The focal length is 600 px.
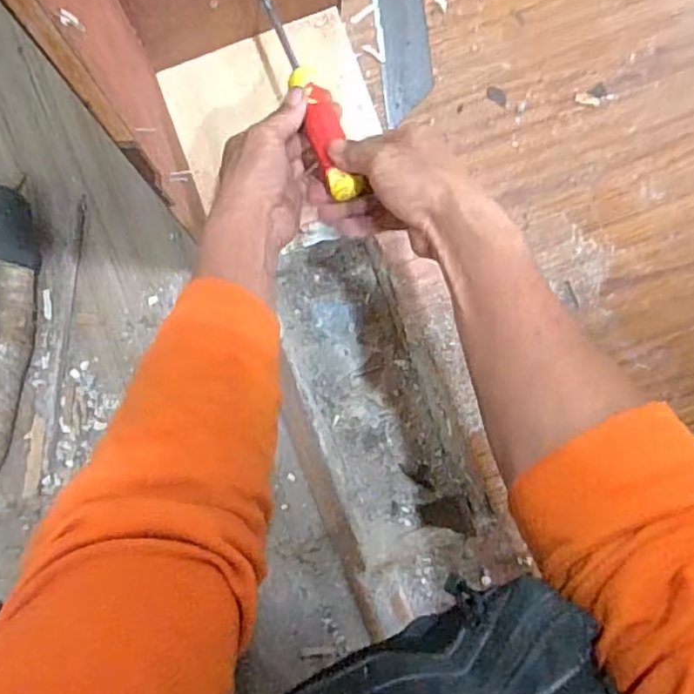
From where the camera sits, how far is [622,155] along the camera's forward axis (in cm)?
63.4

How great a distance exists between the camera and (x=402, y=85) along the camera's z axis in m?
0.623

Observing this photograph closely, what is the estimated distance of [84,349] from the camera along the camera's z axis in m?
0.590

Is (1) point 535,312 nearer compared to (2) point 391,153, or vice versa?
(1) point 535,312

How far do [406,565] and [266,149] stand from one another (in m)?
0.410

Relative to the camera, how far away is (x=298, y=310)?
65.0 cm

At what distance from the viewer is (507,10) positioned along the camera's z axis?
63.4 centimetres

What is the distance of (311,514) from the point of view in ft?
1.959

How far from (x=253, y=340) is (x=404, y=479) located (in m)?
0.342

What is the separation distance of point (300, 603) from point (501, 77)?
56.4 centimetres

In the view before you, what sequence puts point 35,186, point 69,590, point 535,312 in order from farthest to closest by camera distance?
1. point 35,186
2. point 535,312
3. point 69,590

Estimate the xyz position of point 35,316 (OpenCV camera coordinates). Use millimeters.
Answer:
(-318, -30, 584)

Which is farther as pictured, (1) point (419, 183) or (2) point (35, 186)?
(2) point (35, 186)

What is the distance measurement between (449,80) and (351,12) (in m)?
0.120

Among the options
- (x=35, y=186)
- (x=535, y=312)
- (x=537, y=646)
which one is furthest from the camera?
(x=35, y=186)

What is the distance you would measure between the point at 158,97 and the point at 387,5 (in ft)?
0.837

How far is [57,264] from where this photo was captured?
58.9cm

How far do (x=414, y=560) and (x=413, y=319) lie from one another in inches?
9.50

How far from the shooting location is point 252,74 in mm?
570

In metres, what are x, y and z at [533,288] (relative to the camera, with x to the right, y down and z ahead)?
(0.107, -0.033, 0.365)

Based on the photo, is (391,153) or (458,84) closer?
(391,153)

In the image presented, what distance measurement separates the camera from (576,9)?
0.640m

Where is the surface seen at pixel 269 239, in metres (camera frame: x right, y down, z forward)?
(-0.058, -0.076, 0.436)
